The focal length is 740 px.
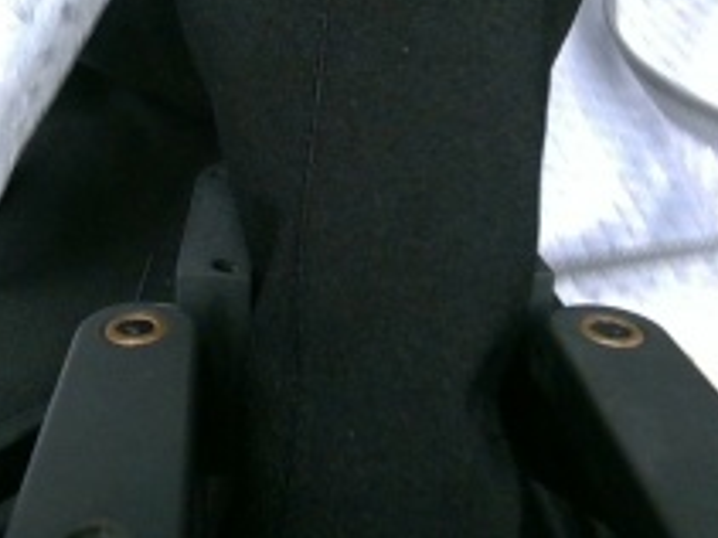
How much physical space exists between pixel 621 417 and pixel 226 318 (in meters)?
0.040

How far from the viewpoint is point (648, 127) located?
0.217 m

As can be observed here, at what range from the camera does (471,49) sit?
0.082 m

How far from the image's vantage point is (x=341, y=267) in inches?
3.04

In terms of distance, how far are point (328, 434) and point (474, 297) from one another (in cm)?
2.0

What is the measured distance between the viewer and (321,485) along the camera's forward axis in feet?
0.241

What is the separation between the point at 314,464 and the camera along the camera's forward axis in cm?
7.4

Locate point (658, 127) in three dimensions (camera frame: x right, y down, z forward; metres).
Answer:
(0.085, -0.041, 0.218)

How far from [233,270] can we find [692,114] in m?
0.181

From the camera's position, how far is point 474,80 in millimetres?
81

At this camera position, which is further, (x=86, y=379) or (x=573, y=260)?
(x=573, y=260)

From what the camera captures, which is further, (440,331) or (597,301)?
(597,301)

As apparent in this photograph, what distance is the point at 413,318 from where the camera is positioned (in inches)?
3.01

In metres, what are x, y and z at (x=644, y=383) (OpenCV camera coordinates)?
(0.026, 0.010, 0.071)

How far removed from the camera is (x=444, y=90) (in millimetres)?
81

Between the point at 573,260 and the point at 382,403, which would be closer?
the point at 382,403

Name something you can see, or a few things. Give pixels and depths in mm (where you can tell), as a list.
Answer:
- cloth [382, 151]: 79 mm
- grey cord [689, 100]
